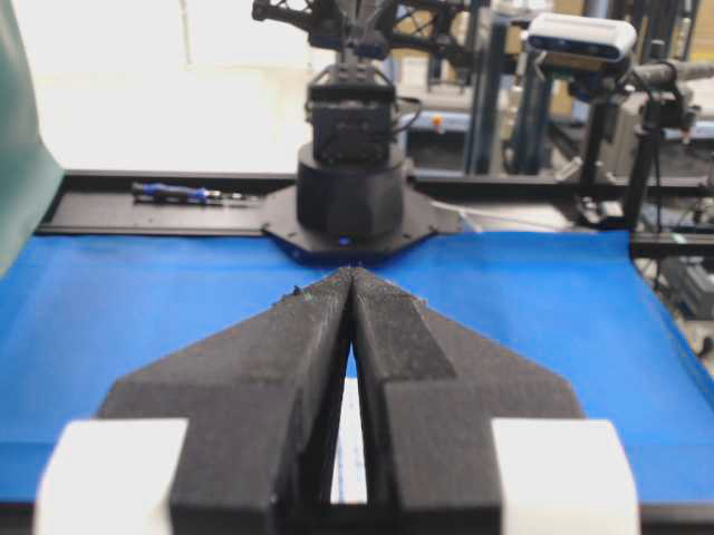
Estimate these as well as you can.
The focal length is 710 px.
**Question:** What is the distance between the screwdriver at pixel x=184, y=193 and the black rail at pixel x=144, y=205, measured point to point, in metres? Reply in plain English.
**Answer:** The black rail at pixel x=144, y=205 lies at a distance from the screwdriver at pixel x=184, y=193 of about 0.050 m.

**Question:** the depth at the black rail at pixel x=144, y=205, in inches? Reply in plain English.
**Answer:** From where the picture was taken, the black rail at pixel x=144, y=205 is about 33.8 in away.

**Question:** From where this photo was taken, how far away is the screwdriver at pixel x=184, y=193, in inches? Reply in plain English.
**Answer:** Along the camera's viewing axis, the screwdriver at pixel x=184, y=193 is 34.0 in out.

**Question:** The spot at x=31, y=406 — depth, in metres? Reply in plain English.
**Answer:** Along the camera's viewing axis, the spot at x=31, y=406 is 0.091 m out.

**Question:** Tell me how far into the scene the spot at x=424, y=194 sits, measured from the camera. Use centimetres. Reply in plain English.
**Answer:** Relative to the camera, the spot at x=424, y=194 sits at a depth of 90.8 cm.

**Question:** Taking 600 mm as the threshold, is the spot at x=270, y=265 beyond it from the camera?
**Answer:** yes

